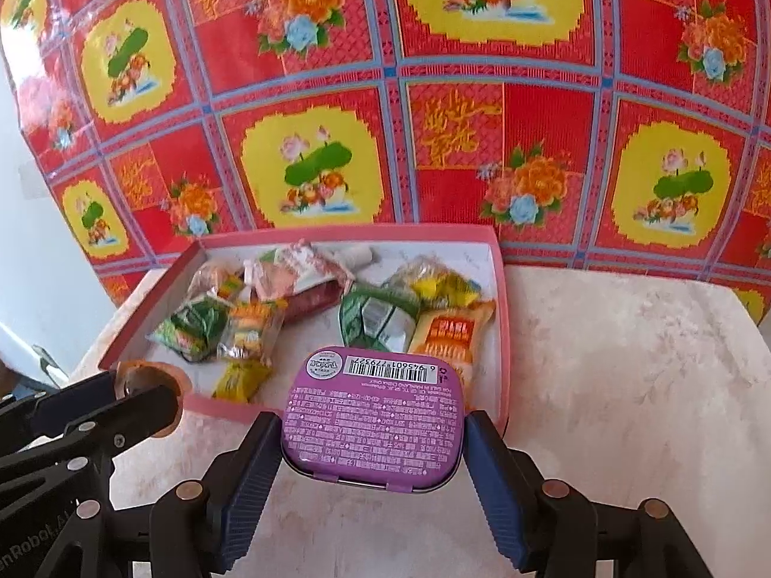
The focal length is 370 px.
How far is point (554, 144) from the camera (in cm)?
21.0
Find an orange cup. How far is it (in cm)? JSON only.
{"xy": [149, 379], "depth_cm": 13.9}
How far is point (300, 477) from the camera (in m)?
0.179
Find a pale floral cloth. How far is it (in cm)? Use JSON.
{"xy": [642, 430], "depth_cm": 16.2}
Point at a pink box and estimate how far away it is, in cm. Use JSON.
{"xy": [505, 341], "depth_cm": 18.8}
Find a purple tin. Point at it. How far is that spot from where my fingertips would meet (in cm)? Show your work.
Where the fingertips would meet: at (378, 423), depth ≈ 12.9 cm
Purple tin: at (375, 418), depth ≈ 10.9 cm
Ahead = object depth - fingertip depth = 10.9 - 12.9 = -2.0 cm
Right of the fingertips ≈ -0.1 cm
Down from the fingertips ≈ -0.7 cm
Distance = √(ahead² + right² + down²) = √((-2.0)² + (-0.1)² + (-0.7)²) = 2.1 cm
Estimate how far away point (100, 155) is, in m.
0.261
